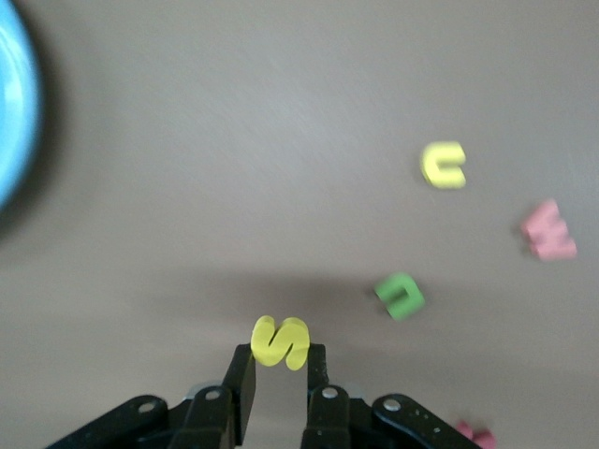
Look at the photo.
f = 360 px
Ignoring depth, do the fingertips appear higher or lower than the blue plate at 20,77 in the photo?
lower
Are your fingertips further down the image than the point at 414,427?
no
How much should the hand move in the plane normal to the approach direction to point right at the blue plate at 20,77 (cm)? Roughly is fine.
left: 15, up: 14
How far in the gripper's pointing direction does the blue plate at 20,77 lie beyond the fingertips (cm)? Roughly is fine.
5
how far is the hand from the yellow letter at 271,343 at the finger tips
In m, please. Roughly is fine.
0.02
